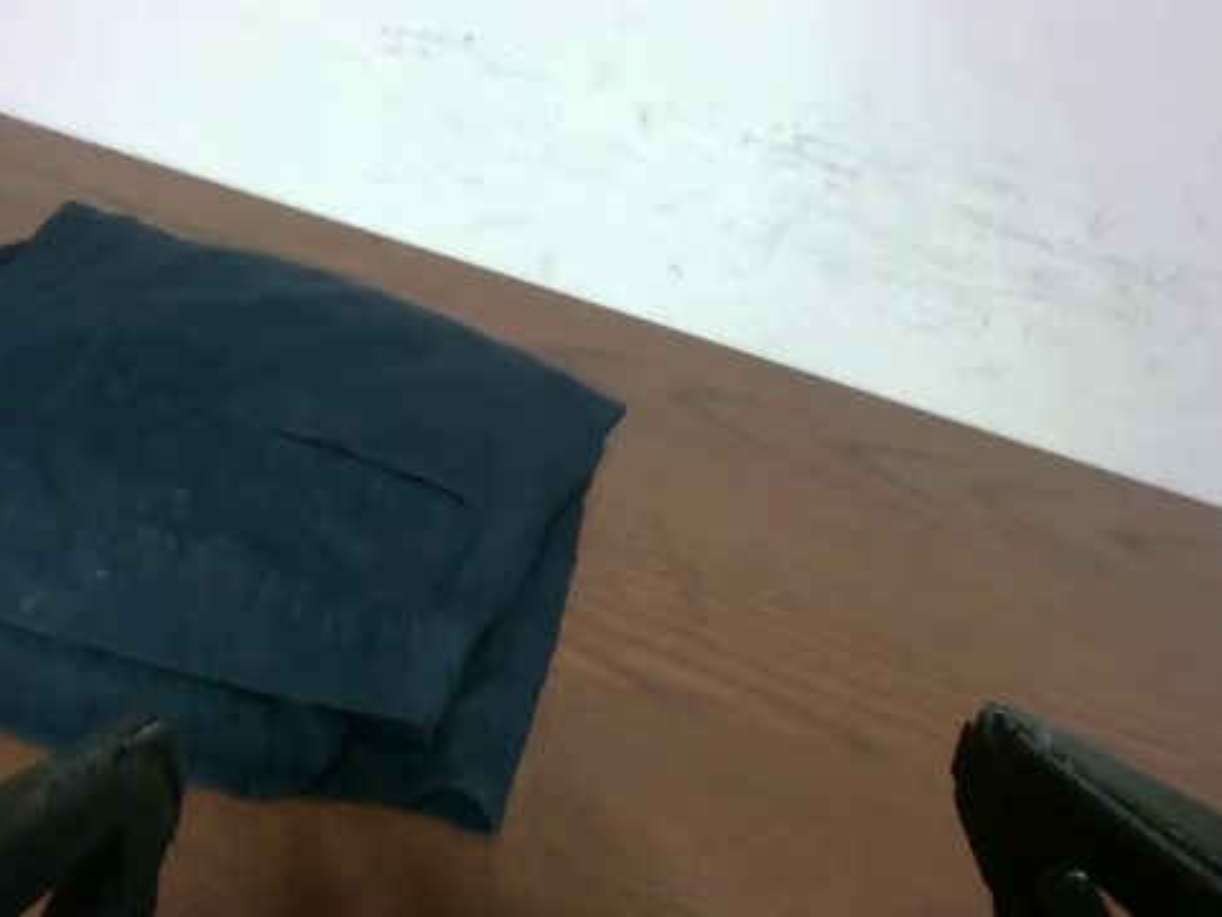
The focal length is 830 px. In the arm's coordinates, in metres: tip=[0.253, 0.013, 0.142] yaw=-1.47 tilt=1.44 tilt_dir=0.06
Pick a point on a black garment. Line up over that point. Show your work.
Black garment: pixel (176, 487)
Where the gripper would land: below the image
Gap right in the image ≈ -0.100 m
Gap up in the image ≈ 0.159 m
Image right, in the arm's axes = (cos(yaw), sin(yaw)) = (cos(-1.47), sin(-1.47)) = (0.101, -0.995)
Image up, in the arm's axes = (-sin(yaw), cos(yaw)) = (0.995, 0.101)
Move = gap right * image right + gap up * image up = -0.100 * (0.101, -0.995) + 0.159 * (0.995, 0.101) = (0.148, 0.116) m
Goal = tip + move = (0.253, 0.013) + (0.148, 0.116) = (0.401, 0.129) m
Distance to move = sqrt(0.148^2 + 0.116^2) = 0.188 m
Lined up before the move (within 0.02 m)? 0.188 >= 0.02, so no
